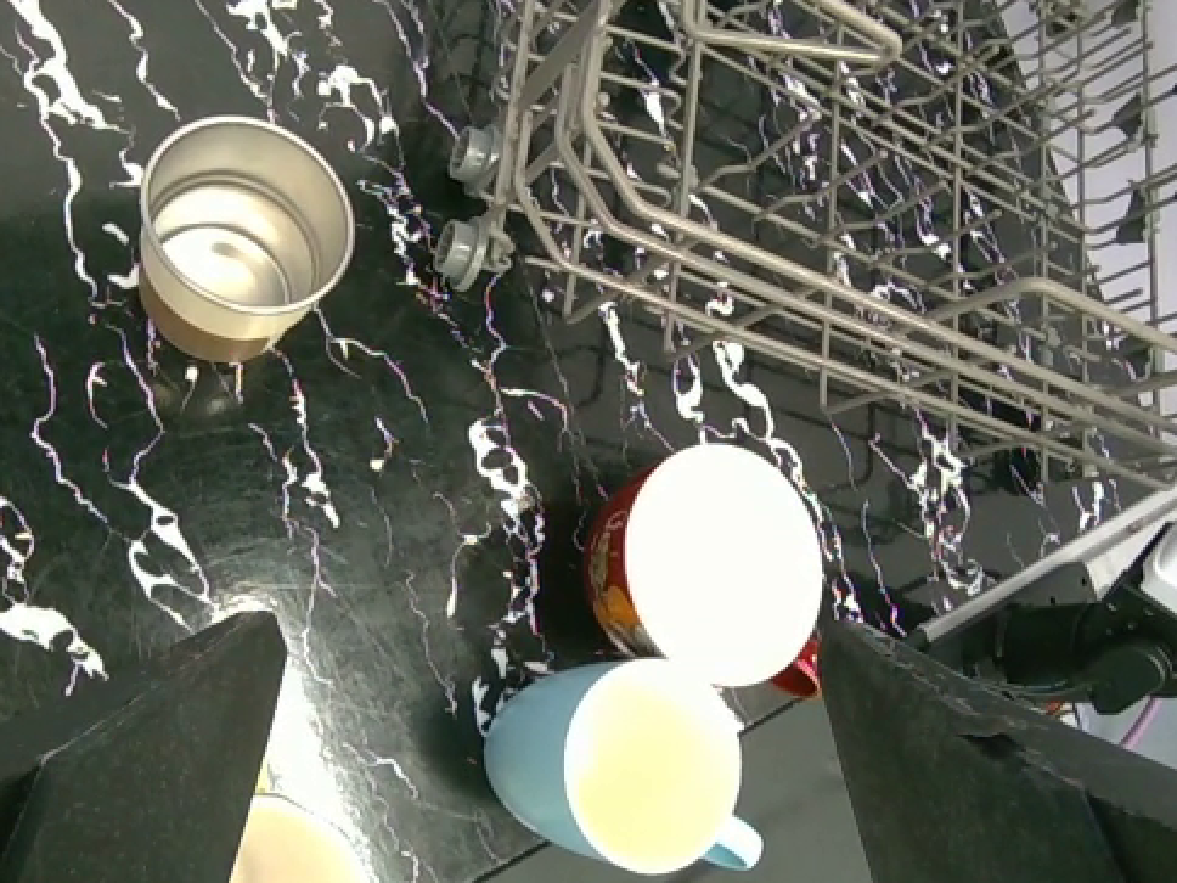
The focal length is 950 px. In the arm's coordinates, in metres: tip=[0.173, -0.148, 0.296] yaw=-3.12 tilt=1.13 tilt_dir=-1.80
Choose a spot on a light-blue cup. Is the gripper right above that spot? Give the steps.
Light-blue cup: at (616, 760)
Spot straight below the gripper: (233, 677)
Error right in the picture ≈ 0.141 m
Error up in the picture ≈ -0.032 m
Picture right, in the arm's axes = (cos(yaw), sin(yaw)) = (cos(-3.12), sin(-3.12)) = (-1.000, -0.022)
Picture up, in the arm's axes = (-sin(yaw), cos(yaw)) = (0.022, -1.000)
Move = error right × picture right + error up × picture up = 0.141 × (-1.000, -0.022) + (-0.032) × (0.022, -1.000) = (-0.142, 0.029) m
New position = tip + move = (0.173, -0.148) + (-0.142, 0.029) = (0.031, -0.119) m
Length of the move = √((-0.142)² + 0.029²) = 0.145 m
Lined up (within 0.02 m)? 0.145 ≥ 0.02, so no
